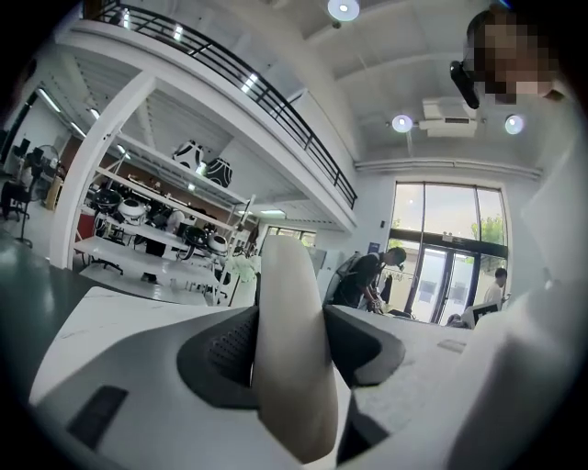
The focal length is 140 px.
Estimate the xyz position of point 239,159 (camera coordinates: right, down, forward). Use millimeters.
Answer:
(-1095, -1599, 2582)

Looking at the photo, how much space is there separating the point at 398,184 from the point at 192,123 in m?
5.576

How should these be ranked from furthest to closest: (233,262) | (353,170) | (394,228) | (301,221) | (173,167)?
(301,221) > (353,170) > (394,228) > (173,167) > (233,262)

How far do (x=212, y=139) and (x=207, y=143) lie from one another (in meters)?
0.256

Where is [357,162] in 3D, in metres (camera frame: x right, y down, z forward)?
(2.228, -2.472, 4.132)

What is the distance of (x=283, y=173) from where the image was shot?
2220 millimetres

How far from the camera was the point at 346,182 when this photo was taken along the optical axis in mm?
3729

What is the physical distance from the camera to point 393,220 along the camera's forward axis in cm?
351.6

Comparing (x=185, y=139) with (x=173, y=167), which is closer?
(x=173, y=167)

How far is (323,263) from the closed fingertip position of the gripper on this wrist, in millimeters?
3958

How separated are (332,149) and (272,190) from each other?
2.010 meters

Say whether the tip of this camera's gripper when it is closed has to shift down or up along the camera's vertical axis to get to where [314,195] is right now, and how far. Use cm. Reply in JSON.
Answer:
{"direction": "up", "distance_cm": 85.1}

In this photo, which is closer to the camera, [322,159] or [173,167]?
[173,167]

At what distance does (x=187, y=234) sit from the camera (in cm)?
149.5

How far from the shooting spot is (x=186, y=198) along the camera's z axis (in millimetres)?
5046

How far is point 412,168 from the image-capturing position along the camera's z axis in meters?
3.127

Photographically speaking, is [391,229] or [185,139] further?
[391,229]

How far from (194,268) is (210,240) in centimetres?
62.2

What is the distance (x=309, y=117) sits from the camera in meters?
2.684

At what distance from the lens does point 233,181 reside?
11.966 feet

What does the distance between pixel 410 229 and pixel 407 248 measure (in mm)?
527

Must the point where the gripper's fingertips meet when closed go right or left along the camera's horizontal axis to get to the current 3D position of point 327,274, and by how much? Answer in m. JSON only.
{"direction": "right", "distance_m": 0.971}

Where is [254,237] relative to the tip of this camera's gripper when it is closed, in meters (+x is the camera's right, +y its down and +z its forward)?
(-0.598, -0.029, 2.008)

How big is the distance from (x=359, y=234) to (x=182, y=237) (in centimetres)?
414.6

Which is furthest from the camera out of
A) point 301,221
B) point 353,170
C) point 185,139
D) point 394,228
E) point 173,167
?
point 301,221

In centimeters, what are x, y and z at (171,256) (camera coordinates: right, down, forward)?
(-206.4, 35.7, 192.8)

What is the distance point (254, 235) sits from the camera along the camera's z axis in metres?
2.119
